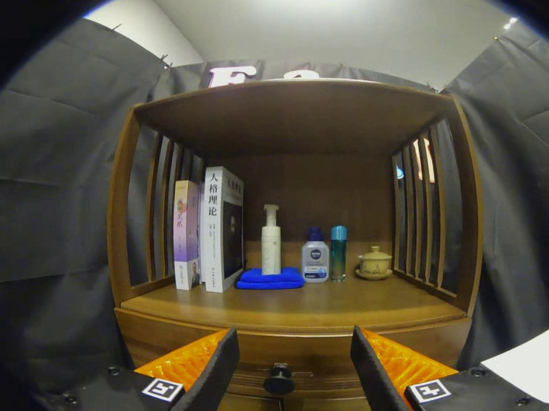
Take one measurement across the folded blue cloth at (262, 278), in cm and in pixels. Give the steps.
Physical size ~ 12.6 cm
Opposite edges: (238, 280), (302, 277)
Apparent size = sqrt((302 - 238)**2 + (280 - 277)**2) = 64 px
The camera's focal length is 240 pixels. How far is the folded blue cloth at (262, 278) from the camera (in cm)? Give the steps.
Depth = focal length * physical size / apparent size = 240 * 12.6 / 64 = 47.2 cm
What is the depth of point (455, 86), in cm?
115.0
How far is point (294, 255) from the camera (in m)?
0.62
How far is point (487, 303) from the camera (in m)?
0.80
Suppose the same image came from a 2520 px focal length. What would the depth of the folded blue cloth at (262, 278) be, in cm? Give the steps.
Depth = focal length * physical size / apparent size = 2520 * 12.6 / 64 = 496.1 cm
